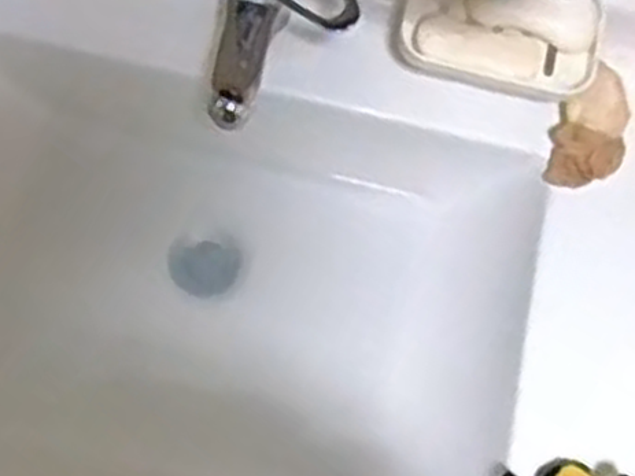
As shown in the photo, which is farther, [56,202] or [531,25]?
[56,202]

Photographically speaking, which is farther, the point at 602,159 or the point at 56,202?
the point at 56,202

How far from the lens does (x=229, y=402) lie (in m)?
0.826

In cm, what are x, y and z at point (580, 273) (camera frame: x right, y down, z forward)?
(18.4, 2.5, 73.8)

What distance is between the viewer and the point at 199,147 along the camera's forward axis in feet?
2.709

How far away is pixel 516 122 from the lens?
78.4 cm

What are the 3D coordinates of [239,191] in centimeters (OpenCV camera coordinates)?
(-6.5, -3.8, 83.1)

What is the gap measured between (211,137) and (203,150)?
0.48 inches

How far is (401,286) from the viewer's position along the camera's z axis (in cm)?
81.4

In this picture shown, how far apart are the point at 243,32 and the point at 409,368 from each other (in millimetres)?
295

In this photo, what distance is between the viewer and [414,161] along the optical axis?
31.93 inches

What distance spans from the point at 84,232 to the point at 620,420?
43.1cm

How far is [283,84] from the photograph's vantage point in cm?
77.8

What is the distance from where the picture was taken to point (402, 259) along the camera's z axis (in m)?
0.815

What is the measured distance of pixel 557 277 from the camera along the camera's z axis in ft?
2.417

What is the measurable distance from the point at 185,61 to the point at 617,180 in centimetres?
33.6

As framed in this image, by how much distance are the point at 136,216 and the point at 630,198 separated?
1.244 feet

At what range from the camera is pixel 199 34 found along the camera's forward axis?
30.77 inches

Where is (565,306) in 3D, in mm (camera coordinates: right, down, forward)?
(172, 48, 732)

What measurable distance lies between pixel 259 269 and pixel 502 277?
0.192 metres

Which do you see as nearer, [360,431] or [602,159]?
[602,159]
